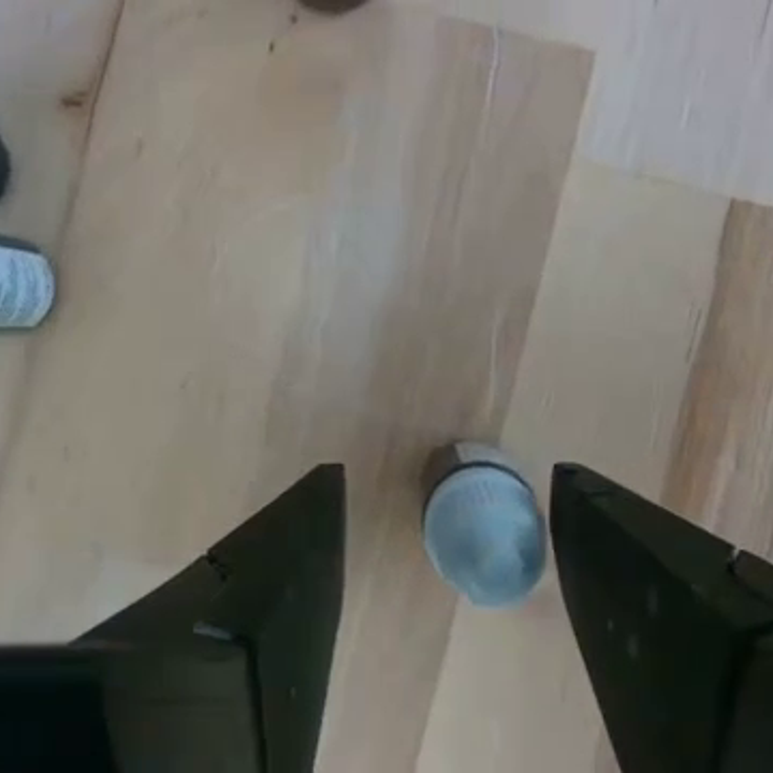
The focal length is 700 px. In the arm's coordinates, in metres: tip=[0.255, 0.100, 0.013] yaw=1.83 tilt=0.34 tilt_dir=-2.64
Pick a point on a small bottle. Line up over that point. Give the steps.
Small bottle: pixel (482, 522)
Where the gripper would land: (461, 503)
Offset right in the image ≈ 0.003 m
Offset up in the image ≈ -0.001 m
Image right, in the arm's axes = (cos(yaw), sin(yaw)) = (cos(1.83), sin(1.83)) = (-0.256, 0.967)
Image up, in the arm's axes = (-sin(yaw), cos(yaw)) = (-0.967, -0.256)
Move = offset right × image right + offset up × image up = 0.003 × (-0.256, 0.967) + (-0.001) × (-0.967, -0.256) = (0.000, 0.003) m
New position = tip + move = (0.255, 0.100) + (0.000, 0.003) = (0.255, 0.103) m
Distance to move = √(0.000² + 0.003²) = 0.003 m
Lined up already (within 0.02 m)? 0.003 < 0.02, so yes
